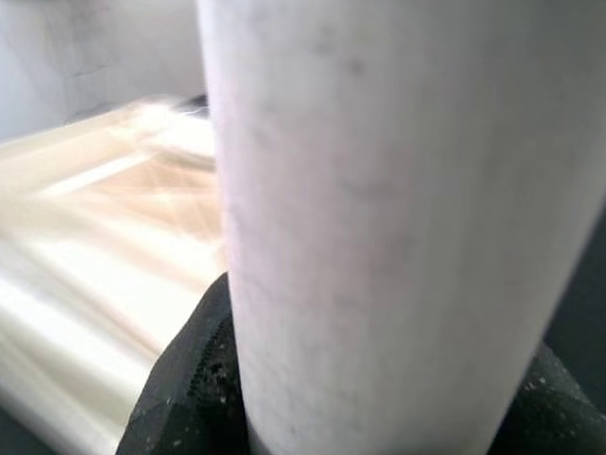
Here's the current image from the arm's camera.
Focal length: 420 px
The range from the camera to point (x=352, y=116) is 42 millimeters.
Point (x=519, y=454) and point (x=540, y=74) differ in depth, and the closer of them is point (x=540, y=74).
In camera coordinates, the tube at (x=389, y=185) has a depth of 44 millimeters.
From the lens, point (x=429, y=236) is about 46 millimeters away.
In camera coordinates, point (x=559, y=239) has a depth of 51 millimeters.
